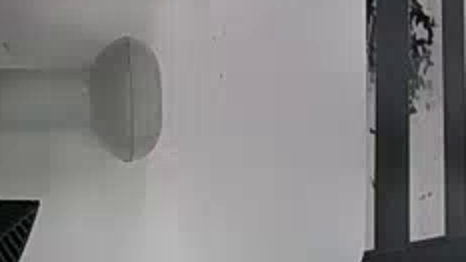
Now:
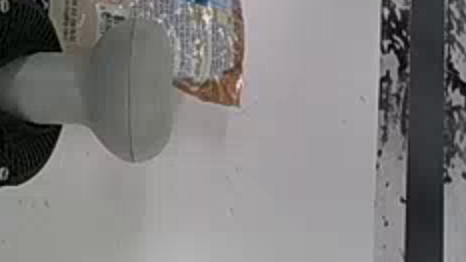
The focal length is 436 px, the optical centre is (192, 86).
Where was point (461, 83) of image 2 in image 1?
[423, 16]
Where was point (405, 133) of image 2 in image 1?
[373, 66]
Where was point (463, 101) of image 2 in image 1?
[426, 34]
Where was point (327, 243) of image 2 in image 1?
[320, 119]
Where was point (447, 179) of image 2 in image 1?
[412, 109]
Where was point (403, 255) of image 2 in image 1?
[373, 183]
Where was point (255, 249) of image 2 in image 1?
[247, 118]
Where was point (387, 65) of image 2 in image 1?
out of view
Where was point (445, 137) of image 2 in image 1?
[410, 70]
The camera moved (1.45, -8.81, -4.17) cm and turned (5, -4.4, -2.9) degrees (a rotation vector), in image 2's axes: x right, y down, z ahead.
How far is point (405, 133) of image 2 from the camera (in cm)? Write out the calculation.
In image 1: (373, 66)
Lens distortion: small
With the camera's turn undone = (373, 66) rotated by (-5, 4.4, 2.9) degrees = (414, 114)
Parallax in y = 114 - 133 = -19 px
Pixels from centre = 114 - 86 = 28 px
Depth = (focal length * move down - pixels from centre * move ahead) / parallax = (436 * (-8.81) - 28 * (-4.17)) / (-19) = (-3841.16 - (-116.76)) / (-19) = -3724.4 / (-19) = 196.0 cm
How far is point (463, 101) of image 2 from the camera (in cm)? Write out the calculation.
In image 1: (426, 34)
Lens distortion: small
With the camera's turn undone = (426, 34) rotated by (-5, 4.4, 2.9) degrees = (471, 84)
Parallax in y = 84 - 101 = -17 px
Pixels from centre = 84 - 86 = -2 px
Depth = (focal length * move down - pixels from centre * move ahead) / parallax = (436 * (-8.81) - (-2) * (-4.17)) / (-17) = (-3841.16 - 8.34) / (-17) = -3849.5 / (-17) = 226.4 cm
